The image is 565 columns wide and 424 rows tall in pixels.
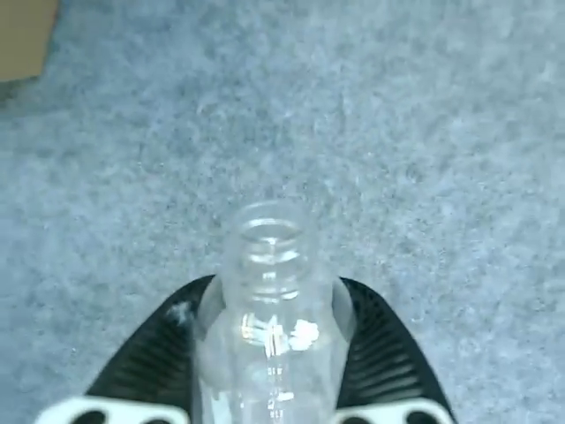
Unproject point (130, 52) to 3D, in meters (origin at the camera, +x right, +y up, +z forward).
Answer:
(-0.061, 0.060, 0.150)

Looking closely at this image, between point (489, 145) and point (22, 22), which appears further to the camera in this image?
point (489, 145)

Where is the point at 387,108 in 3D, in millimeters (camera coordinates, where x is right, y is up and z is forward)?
(37, 41, 156)

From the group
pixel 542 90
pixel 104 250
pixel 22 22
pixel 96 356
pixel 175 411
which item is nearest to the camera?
pixel 175 411

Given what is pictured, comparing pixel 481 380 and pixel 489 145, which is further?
pixel 481 380

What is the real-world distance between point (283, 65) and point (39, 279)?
15.3cm

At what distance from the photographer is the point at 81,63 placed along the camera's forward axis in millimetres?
152

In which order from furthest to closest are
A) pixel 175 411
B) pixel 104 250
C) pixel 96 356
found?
pixel 96 356, pixel 104 250, pixel 175 411

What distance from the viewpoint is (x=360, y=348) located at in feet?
0.307

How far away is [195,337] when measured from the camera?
0.321ft

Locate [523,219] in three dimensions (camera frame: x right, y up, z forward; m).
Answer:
(0.100, -0.003, 0.173)

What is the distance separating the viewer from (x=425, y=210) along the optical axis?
0.173 m

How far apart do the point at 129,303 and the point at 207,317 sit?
0.354 feet

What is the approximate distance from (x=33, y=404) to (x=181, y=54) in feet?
0.692

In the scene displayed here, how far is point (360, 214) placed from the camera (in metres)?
0.174

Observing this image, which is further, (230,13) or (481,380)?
(481,380)

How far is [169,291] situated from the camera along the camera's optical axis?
193 mm

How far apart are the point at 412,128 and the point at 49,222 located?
162mm

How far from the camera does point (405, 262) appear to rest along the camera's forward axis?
183mm

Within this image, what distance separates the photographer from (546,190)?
6.59 inches

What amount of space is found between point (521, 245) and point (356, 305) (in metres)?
0.110

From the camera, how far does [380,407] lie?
0.247 feet

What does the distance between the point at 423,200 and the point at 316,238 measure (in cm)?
4.9
